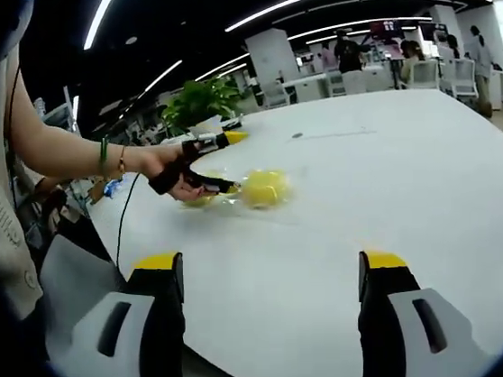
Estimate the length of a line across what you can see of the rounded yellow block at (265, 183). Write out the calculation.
Actual size: about 7.1 cm
Endpoints: (265, 170), (265, 207)
Size in the image = 207 - 170 = 37 px
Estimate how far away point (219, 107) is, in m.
0.786
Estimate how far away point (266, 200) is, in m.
0.338
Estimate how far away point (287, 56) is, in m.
5.106
